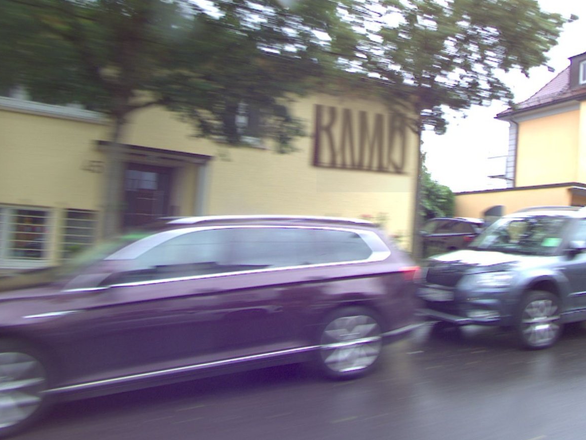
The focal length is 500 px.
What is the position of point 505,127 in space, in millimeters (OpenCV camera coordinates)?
(11972, -4989, 26994)

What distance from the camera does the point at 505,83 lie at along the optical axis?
30.6 feet

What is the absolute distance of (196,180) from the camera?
11.3 metres

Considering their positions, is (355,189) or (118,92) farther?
(355,189)

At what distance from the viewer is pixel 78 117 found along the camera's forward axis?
10.3 meters

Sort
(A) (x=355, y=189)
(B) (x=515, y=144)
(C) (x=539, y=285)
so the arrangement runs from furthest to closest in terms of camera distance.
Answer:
(B) (x=515, y=144), (A) (x=355, y=189), (C) (x=539, y=285)

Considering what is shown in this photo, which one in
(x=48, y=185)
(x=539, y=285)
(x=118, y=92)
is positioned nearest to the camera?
(x=539, y=285)

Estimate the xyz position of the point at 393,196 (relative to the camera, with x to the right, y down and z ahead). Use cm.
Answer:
(276, -63, 1344)

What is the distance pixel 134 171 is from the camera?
427 inches

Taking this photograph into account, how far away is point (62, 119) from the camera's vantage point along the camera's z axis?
33.6ft

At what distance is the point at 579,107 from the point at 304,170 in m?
16.1

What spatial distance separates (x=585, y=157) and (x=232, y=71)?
19.8 metres

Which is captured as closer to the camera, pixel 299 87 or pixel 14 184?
pixel 299 87

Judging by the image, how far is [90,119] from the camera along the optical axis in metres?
10.4

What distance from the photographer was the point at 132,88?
7.09 meters

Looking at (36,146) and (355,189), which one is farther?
(355,189)

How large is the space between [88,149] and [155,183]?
1448 millimetres

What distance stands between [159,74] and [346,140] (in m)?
6.06

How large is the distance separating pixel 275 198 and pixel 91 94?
5.97 metres

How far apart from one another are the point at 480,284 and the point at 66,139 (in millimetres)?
8519

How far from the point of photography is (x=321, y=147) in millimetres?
12511

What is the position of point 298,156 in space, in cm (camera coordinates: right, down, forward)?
(15, -153, 1231)

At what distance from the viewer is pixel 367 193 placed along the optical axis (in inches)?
516
